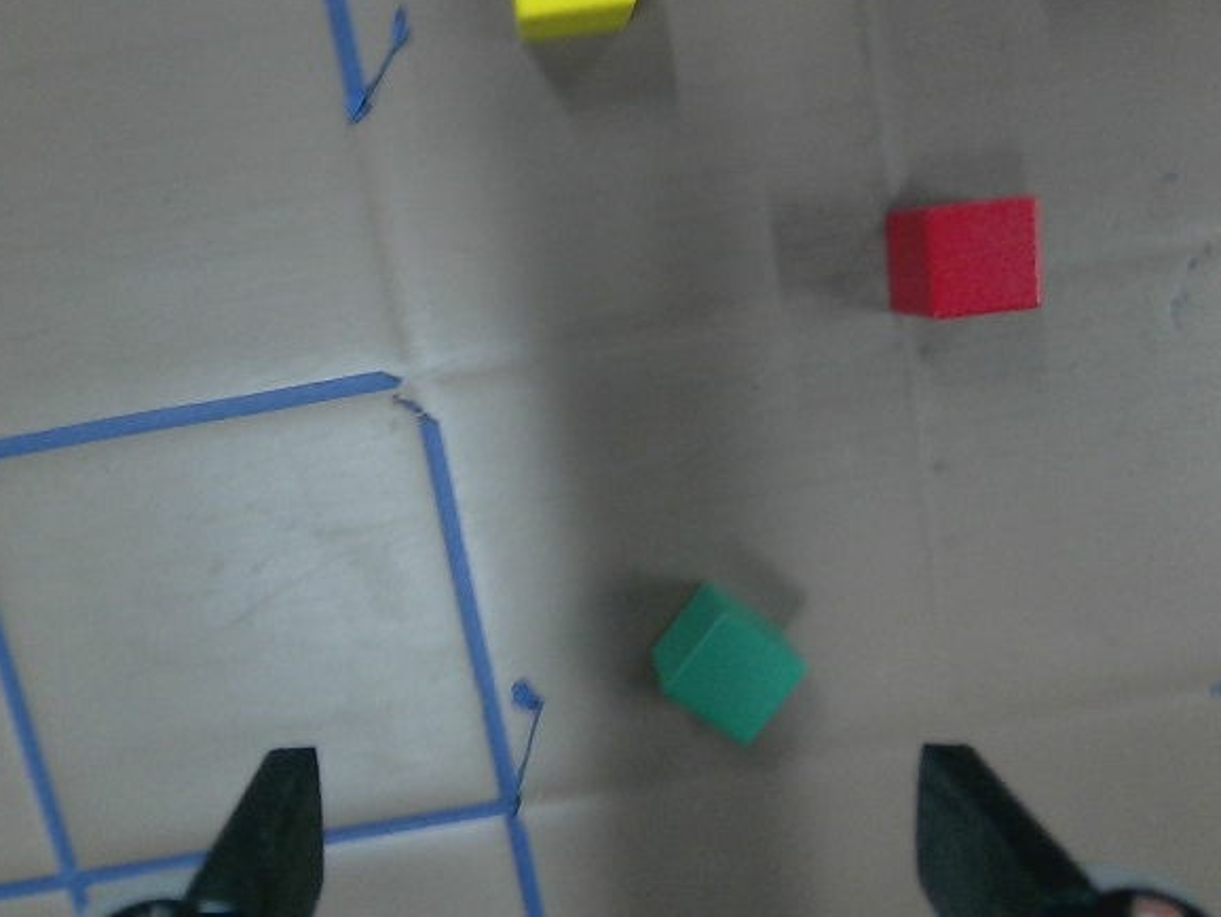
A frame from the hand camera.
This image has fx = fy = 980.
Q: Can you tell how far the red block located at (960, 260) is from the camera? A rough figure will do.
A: 426 millimetres.
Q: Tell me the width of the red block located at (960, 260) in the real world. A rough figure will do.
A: 47 millimetres.
